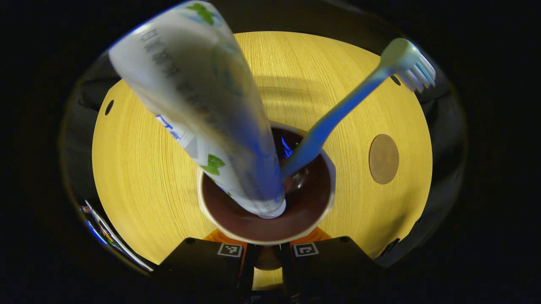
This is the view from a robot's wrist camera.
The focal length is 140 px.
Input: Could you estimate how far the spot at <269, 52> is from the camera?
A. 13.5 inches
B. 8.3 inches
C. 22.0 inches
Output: B.
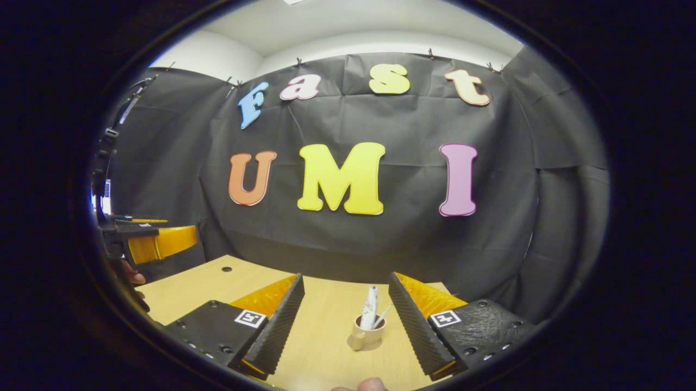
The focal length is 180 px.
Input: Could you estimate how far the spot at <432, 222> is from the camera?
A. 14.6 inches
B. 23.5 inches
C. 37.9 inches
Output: B.
